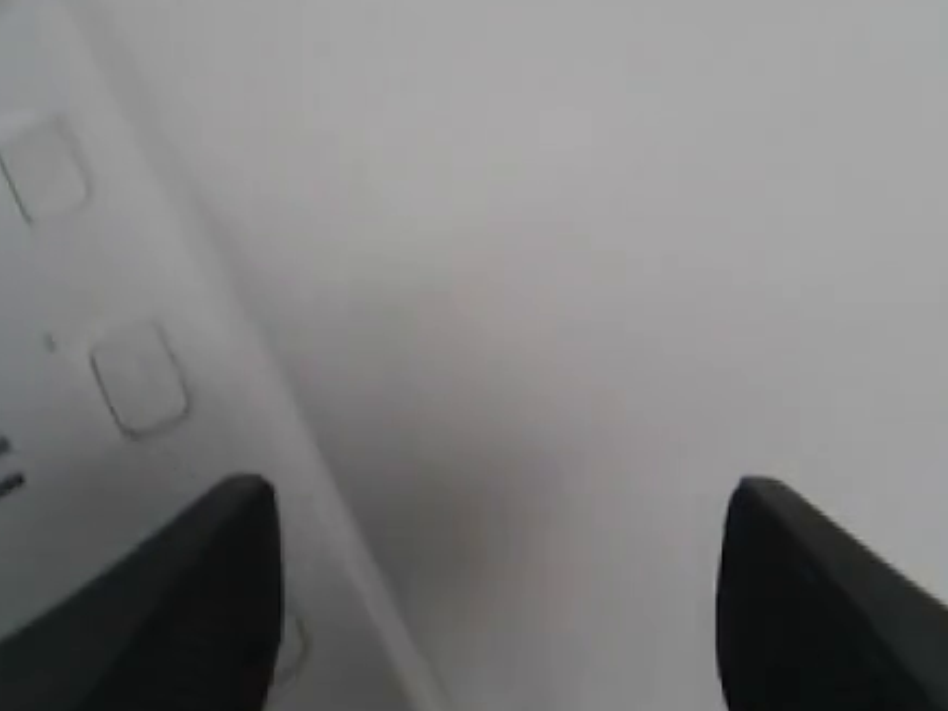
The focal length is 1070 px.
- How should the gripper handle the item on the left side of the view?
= It should approach slowly and apply only light pressure, avoiding the outlined areas in case they are buttons.
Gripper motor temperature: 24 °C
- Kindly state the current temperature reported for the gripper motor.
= The gripper motor temperature is 24 °C.
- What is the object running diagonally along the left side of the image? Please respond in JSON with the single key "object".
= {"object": "pale panel with rounded rectangular outlines"}
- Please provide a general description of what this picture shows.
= The picture is a blurry close-up of a pale panel marked with rounded rectangular outlines beside a plain light grey surface, with two dark gripper fingers at the lower edge.
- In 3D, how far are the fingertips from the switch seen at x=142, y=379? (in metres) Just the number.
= 0.073
